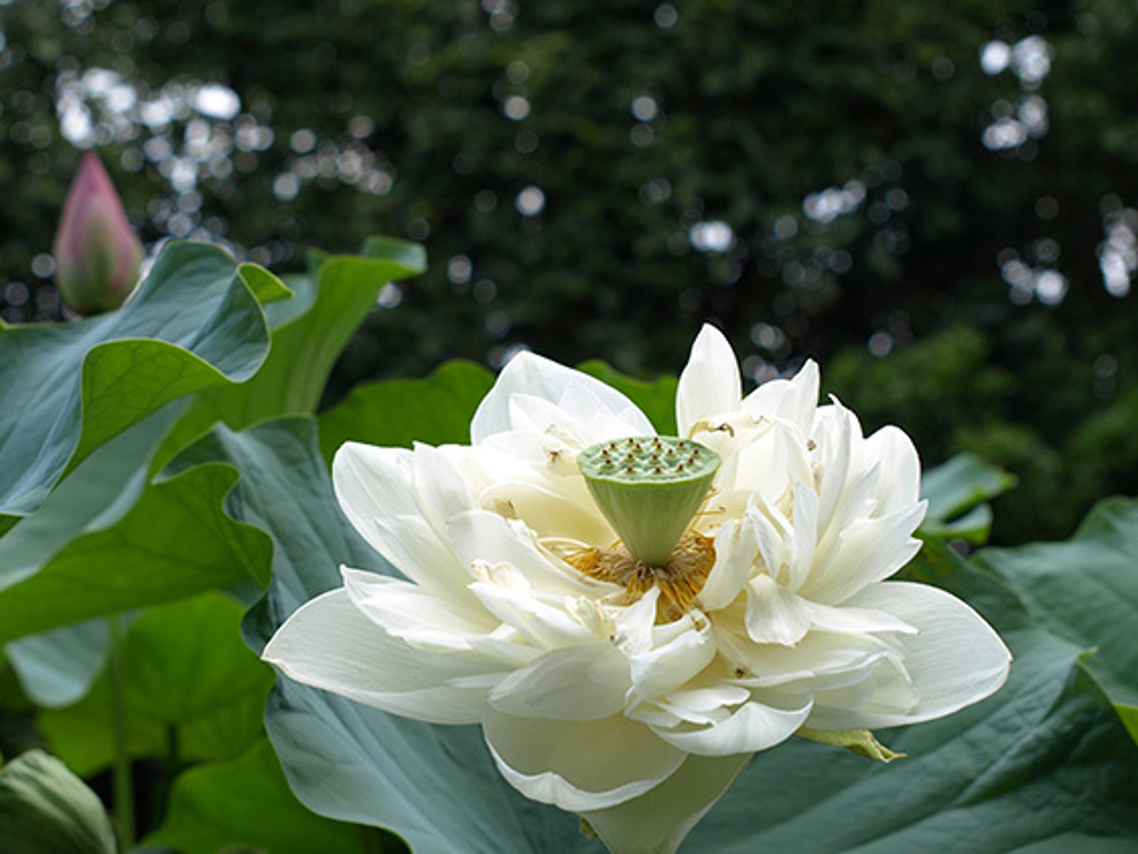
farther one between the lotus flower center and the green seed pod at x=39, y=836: The green seed pod.
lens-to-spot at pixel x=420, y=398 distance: 85cm.
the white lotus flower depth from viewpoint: 51cm.
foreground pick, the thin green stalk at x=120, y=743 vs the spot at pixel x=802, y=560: The spot at pixel x=802, y=560.
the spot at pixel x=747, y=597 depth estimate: 52cm.
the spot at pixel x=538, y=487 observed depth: 55cm.
